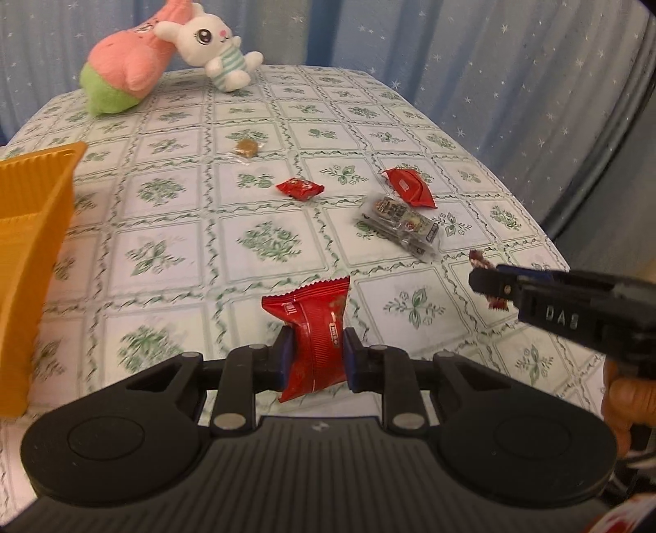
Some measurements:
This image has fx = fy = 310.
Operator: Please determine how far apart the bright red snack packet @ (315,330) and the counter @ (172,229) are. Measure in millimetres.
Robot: 178 mm
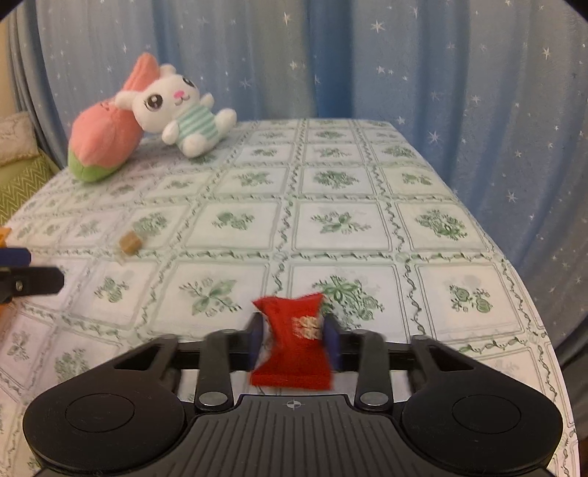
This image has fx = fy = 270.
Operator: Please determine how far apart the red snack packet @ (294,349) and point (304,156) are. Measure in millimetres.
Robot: 309 mm
